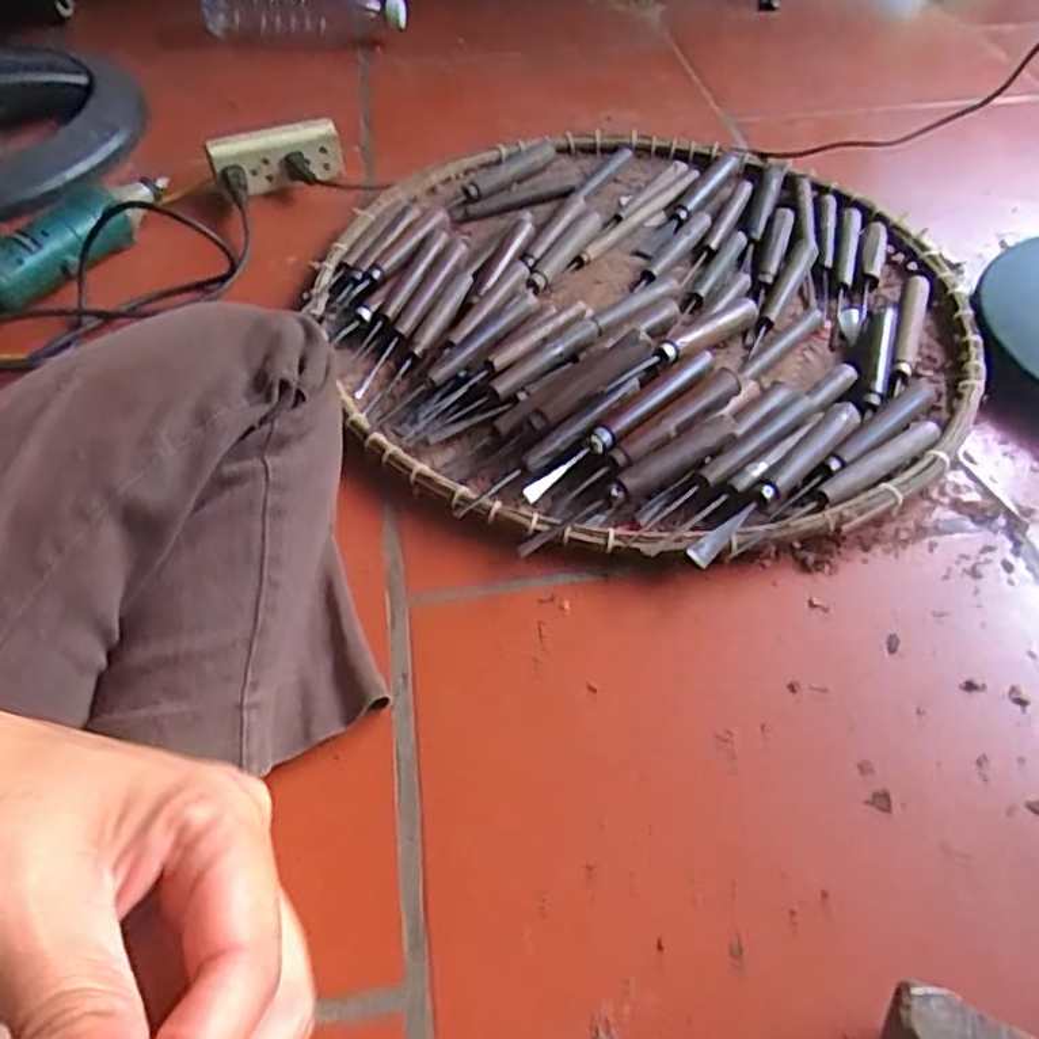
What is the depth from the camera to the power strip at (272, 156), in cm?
78.9
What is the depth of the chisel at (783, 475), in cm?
51.1
